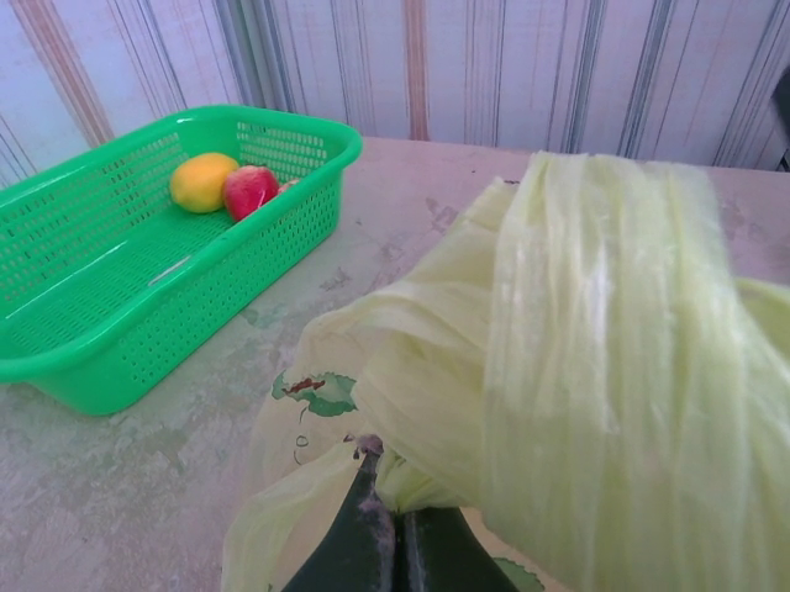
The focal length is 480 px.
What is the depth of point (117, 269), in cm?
49.6
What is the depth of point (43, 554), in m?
0.286
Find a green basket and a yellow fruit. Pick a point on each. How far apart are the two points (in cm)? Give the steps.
Green basket: at (119, 280), depth ≈ 48.2 cm
Yellow fruit: at (195, 181), depth ≈ 53.0 cm
Difference in the image plane ≈ 12.5 cm
Depth difference = 53.0 − 48.2 = 4.8 cm
Total distance = √(difference in the image plane² + depth difference²) = √(12.5² + 4.8²) = 13.4 cm
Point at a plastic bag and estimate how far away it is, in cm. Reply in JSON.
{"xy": [572, 375], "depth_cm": 7.4}
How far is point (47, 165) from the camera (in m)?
0.494
